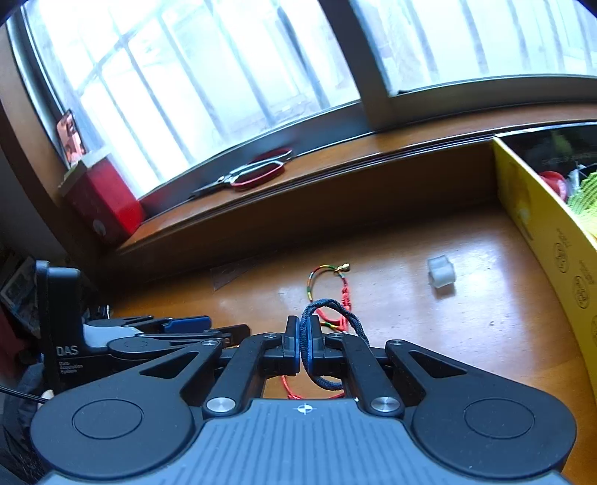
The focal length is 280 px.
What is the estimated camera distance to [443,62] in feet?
1.044

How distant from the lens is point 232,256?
0.467 m

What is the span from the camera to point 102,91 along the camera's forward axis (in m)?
0.504

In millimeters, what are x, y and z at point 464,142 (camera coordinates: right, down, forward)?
(196, -142, 281)

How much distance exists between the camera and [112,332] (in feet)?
0.585

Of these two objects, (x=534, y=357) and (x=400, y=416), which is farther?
(x=534, y=357)

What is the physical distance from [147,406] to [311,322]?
79 mm

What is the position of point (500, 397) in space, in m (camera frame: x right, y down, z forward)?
(0.048, 0.035, 0.050)

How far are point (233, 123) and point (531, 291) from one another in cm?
61.9

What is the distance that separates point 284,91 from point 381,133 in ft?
0.800

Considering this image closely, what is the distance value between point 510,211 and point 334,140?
0.306 meters

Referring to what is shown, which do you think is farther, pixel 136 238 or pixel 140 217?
pixel 140 217

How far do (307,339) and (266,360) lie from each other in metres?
0.025

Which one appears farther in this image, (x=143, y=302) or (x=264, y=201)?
(x=143, y=302)

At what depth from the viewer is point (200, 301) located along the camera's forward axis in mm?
427

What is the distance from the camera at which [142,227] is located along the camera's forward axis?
580 millimetres

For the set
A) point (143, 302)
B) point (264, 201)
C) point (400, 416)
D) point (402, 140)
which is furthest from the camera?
point (143, 302)

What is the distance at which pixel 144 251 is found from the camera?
0.511m

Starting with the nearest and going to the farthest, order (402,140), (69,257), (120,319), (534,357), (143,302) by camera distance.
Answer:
(534,357), (120,319), (402,140), (143,302), (69,257)

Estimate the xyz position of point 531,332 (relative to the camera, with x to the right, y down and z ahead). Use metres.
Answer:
(0.201, 0.066, 0.180)

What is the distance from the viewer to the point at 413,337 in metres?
0.240

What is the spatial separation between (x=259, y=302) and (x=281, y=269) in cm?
6.0

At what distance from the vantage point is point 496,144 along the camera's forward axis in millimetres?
251
